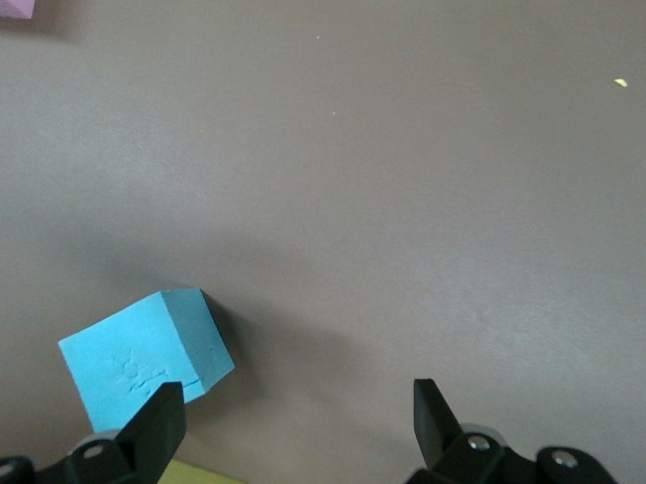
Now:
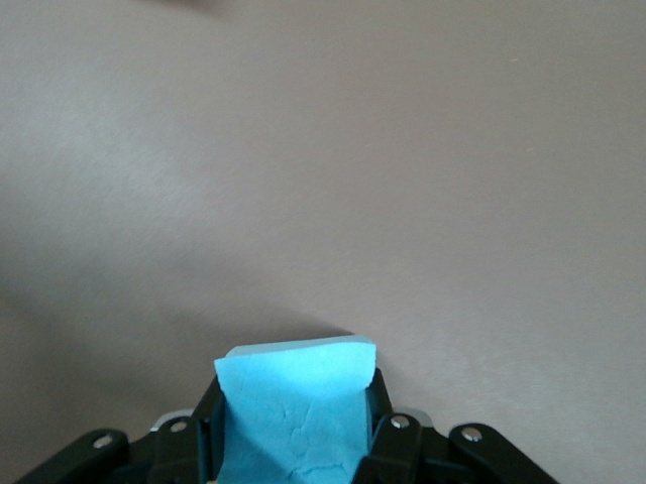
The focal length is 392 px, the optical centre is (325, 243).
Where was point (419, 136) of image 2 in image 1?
[242, 116]
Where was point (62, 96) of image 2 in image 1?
out of view
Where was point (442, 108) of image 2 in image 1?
[260, 89]
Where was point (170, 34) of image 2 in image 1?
[36, 60]
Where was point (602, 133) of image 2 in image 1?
[396, 90]
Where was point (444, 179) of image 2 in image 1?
[264, 149]
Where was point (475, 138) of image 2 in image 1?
[289, 110]
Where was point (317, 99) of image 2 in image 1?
[159, 97]
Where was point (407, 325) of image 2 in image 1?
[242, 268]
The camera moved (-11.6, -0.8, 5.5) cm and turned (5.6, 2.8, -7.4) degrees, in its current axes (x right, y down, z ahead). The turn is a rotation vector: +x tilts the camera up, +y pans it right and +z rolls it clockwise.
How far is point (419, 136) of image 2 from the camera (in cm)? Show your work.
Same point in image 1: (242, 116)
Lens distortion: small
Without the rotation = (242, 116) rotated by (-5.6, -2.8, 7.4) degrees = (239, 145)
Disparity in x = 239 - 419 = -180 px
Pixels from centre = 239 - 325 = -86 px
Depth = (focal length · move right - pixels from centre · move ahead) / disparity = (392 · (-11.6) - (-86) · 5.5) / (-180) = (-4547.2 - (-473)) / (-180) = -4074.2 / (-180) = 22.6 cm
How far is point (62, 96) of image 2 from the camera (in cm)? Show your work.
Same point in image 1: out of view, so can't triangulate
Estimated depth ≈ 22.2 cm
